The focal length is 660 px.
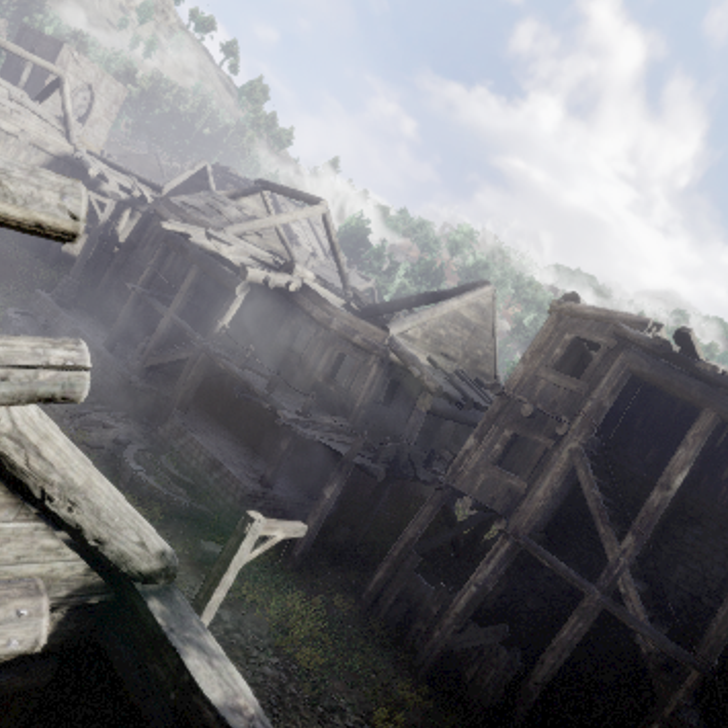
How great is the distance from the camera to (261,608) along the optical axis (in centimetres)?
1557

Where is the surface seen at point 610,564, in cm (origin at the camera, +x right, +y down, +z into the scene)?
(552, 453, 1427)

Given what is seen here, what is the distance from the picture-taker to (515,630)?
667 inches

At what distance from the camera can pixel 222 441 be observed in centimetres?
2101

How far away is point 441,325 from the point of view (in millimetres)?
22470

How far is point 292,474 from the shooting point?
21150 mm

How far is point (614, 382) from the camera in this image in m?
15.4

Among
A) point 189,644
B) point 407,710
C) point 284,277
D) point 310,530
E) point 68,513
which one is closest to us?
point 68,513

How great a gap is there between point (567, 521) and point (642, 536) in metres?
3.13

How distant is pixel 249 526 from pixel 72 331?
59.9ft

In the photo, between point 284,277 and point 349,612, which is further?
point 284,277

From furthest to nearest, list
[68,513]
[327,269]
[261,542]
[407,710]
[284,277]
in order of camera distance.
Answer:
[327,269] → [284,277] → [407,710] → [261,542] → [68,513]

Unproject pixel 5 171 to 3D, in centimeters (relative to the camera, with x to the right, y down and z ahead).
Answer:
(-119, -63, 226)

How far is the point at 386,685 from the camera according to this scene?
14700 mm

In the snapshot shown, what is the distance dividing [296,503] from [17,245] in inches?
860

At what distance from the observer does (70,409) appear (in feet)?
70.6

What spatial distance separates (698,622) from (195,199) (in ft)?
80.7

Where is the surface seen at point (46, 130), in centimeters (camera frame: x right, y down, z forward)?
(-1515, -1102, 3266)

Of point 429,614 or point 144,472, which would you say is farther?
point 144,472

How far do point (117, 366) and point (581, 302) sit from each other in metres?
15.3

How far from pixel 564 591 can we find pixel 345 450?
22.7 feet

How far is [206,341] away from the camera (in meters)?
21.4

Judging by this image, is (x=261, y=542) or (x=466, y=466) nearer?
(x=261, y=542)
